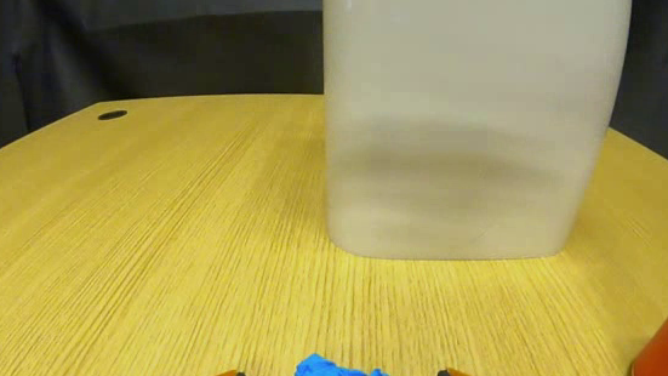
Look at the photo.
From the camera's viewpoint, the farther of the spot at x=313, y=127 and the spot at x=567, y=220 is the spot at x=313, y=127.
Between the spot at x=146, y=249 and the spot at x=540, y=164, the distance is 242 mm.
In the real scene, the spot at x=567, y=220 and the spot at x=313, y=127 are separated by 330 mm, point to point.
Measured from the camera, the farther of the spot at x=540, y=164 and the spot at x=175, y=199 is the spot at x=175, y=199.
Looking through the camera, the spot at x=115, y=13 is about 603 mm away.
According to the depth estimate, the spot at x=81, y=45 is 625 mm from the camera.
